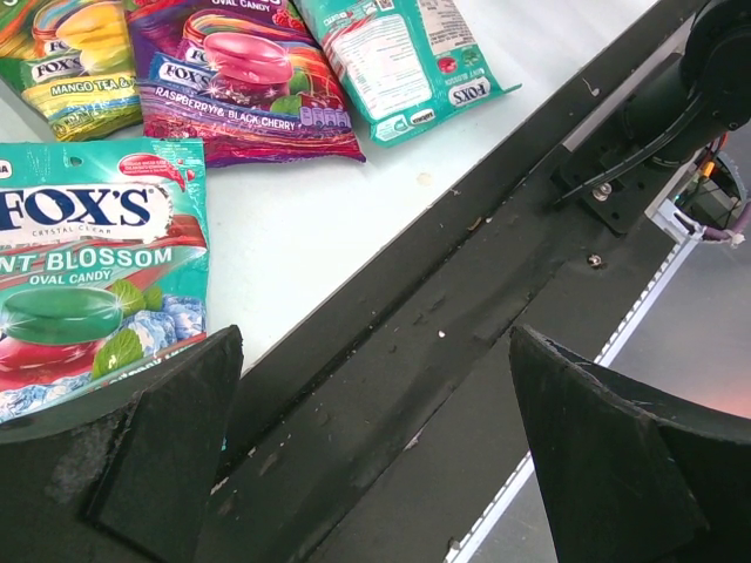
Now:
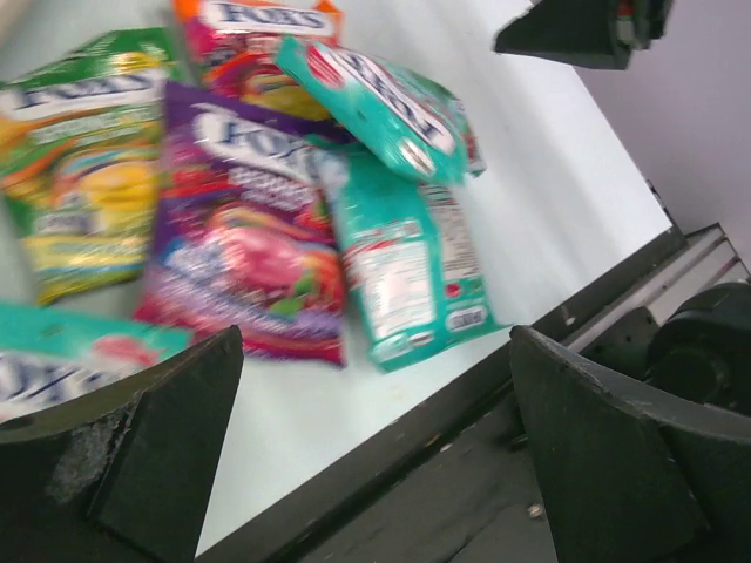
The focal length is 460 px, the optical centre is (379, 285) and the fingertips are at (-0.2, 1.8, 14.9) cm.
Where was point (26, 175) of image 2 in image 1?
[7, 34]
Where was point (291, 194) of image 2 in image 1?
out of view
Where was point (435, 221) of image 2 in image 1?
out of view
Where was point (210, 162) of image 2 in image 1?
out of view
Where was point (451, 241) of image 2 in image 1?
[432, 10]
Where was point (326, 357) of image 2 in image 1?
[342, 153]
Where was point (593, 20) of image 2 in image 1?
out of view
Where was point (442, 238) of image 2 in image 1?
[422, 8]
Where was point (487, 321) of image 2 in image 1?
[493, 92]
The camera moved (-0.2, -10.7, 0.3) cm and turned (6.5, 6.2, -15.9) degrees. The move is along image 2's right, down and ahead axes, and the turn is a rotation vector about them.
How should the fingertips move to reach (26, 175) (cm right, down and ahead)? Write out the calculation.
Same point in image 1: (7, 34)
Lens distortion: small
Without the rotation = (7, 34) rotated by (-6.5, -6.2, 15.9) degrees = (28, -19)
Parallax in y = -19 - 175 = -194 px
Pixels from centre = -19 - 285 = -304 px
Depth = (focal length × move down - pixels from centre × move ahead) / parallax = (460 × (-10.7) - (-304) × 0.3) / (-194) = (-4922 - (-91.2)) / (-194) = -4830.8 / (-194) = 24.9 cm
Right of the camera ≈ -19.4 cm
Down from the camera ≈ -6.0 cm
Offset = (right, down, depth) - fingertips = (-19.4, -6.0, 24.9) - (-0.2, 1.8, 14.9) = (-19.2, -7.8, 10.0) cm
Between the fingers? no
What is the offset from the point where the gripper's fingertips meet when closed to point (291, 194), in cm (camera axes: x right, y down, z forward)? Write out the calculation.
Same point in image 1: out of view, so can't triangulate
Estimated depth ≈ 29.3 cm
Right of the camera = (x - centre x) × depth / focal length = (291 - 379) × 29.3 / 460 = -5.6 cm
Down from the camera = (y - centre y) × depth / focal length = (194 - 285) × 29.3 / 460 = -5.8 cm
Offset = (right, down, depth) - fingertips = (-5.6, -5.8, 29.3) - (-0.2, 1.8, 14.9) = (-5.4, -7.6, 14.4) cm
Between the fingers? no
